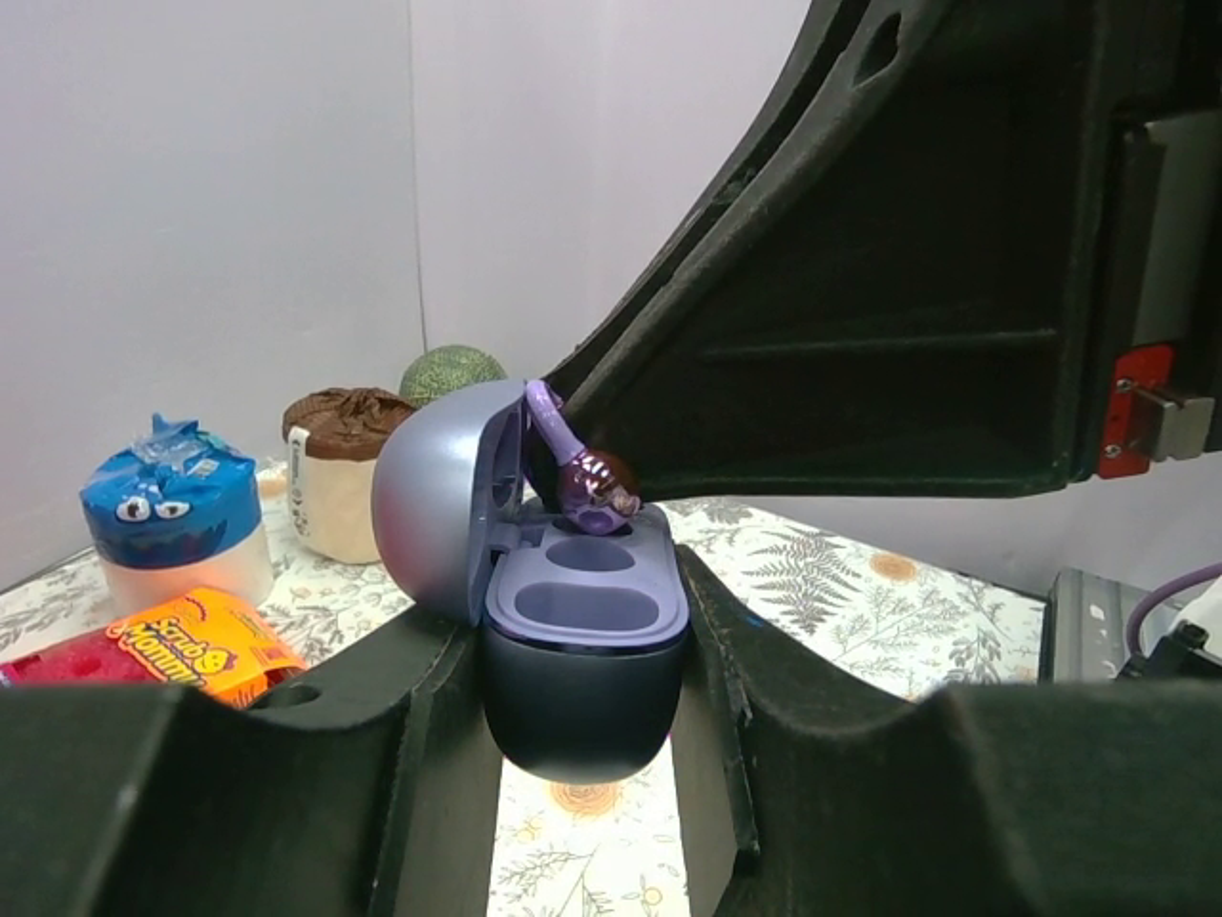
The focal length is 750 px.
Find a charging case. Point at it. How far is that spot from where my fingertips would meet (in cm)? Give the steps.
Where the fingertips would meet: at (589, 556), depth ≈ 14.9 cm
Charging case: at (613, 639), depth ≈ 8.9 cm
Forward = object depth - fingertip depth = 8.9 - 14.9 = -6.0 cm
Right of the fingertips ≈ 0.3 cm
Down from the fingertips ≈ 0.3 cm
Distance = √(forward² + right² + down²) = √((-6.0)² + 0.3² + 0.3²) = 6.0 cm
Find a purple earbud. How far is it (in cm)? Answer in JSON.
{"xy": [600, 501], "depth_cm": 11.8}
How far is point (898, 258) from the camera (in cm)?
10.0
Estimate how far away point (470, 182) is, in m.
0.828
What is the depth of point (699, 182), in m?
0.697
